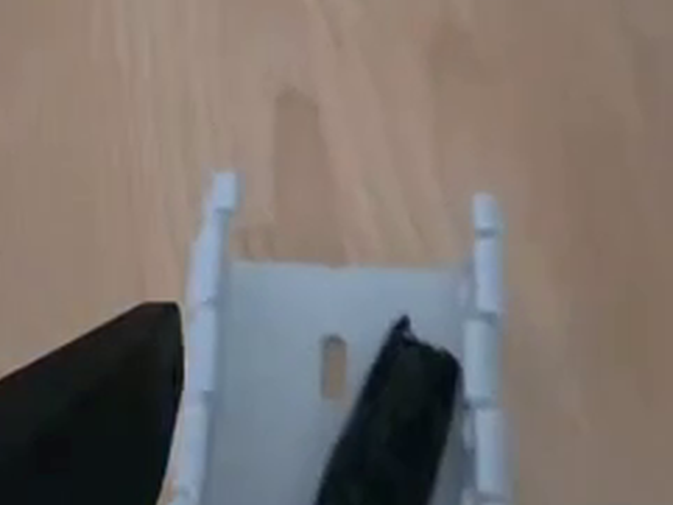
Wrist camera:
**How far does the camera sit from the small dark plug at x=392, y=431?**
It's 168 mm away.

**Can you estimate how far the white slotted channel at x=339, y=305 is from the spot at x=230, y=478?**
The distance is about 39 mm.

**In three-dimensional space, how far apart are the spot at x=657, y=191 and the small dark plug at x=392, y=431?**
approx 83 mm

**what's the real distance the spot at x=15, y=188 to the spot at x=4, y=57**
~31 mm

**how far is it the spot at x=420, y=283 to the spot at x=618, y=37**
My estimate is 79 mm.

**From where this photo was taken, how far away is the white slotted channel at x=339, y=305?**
Somewhere near 186 mm.

